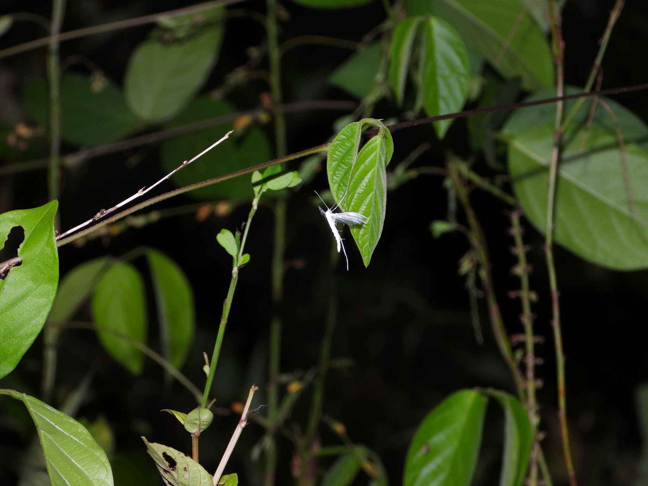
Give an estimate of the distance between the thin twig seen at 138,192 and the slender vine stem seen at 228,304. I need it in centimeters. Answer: 4.4 centimetres
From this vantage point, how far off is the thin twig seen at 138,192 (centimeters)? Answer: 23.2 centimetres
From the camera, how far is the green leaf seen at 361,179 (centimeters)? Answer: 22.7 centimetres
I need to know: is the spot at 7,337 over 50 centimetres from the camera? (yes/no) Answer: No
